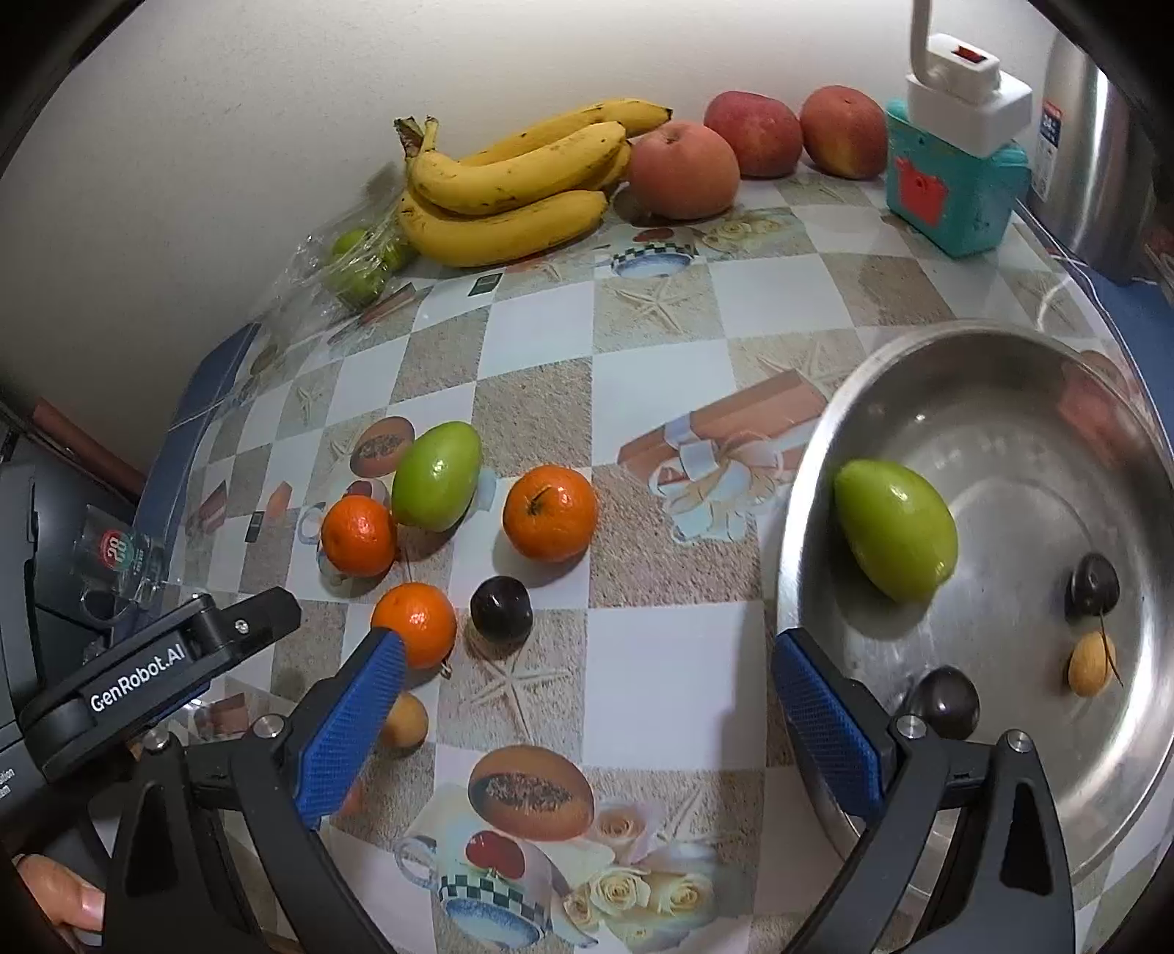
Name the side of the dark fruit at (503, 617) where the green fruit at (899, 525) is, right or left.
right
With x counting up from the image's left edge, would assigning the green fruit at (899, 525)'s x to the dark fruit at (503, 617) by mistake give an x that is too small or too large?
too large
